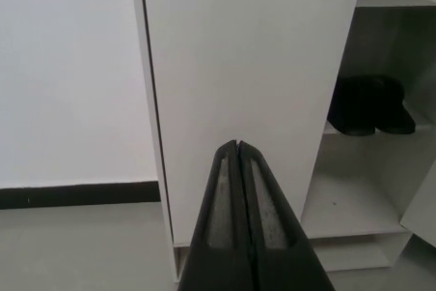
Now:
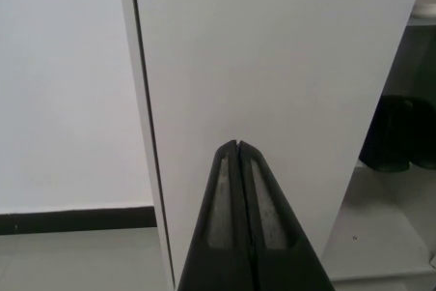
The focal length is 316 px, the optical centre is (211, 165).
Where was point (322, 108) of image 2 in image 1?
[294, 73]
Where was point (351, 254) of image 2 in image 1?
[330, 216]
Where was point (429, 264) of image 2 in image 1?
[399, 224]
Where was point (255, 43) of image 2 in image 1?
[237, 18]
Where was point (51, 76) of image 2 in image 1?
[65, 58]
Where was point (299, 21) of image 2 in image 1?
[271, 0]
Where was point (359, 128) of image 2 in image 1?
[325, 91]
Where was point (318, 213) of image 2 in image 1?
[296, 169]
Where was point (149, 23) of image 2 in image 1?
[155, 1]
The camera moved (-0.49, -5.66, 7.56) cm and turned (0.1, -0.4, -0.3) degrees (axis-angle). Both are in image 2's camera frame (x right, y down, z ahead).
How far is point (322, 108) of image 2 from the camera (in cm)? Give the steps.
In image 1: (294, 73)
Lens distortion: small
Corrected for the turn = (294, 73) rotated by (-0.1, 0.4, 0.3) degrees = (297, 74)
Disparity in y = 74 − 108 = -34 px
Pixels from centre = 74 − 165 = -91 px
Depth = (focal length × move down − pixels from centre × move ahead) ÷ disparity = (316 × (-5.66) − (-91) × 7.56) ÷ (-34) = (-1788.56 − (-687.96)) ÷ (-34) = -1100.6 ÷ (-34) = 32.4 cm
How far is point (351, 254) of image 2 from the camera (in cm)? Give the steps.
In image 1: (330, 216)
Lens distortion: small
Corrected for the turn = (330, 216) rotated by (-0.1, 0.4, 0.3) degrees = (332, 217)
Disparity in y = 217 − 254 = -37 px
Pixels from centre = 217 − 165 = 52 px
Depth = (focal length × move down − pixels from centre × move ahead) ÷ disparity = (316 × (-5.66) − 52 × 7.56) ÷ (-37) = (-1788.56 − 393.12) ÷ (-37) = -2181.68 ÷ (-37) = 59.0 cm
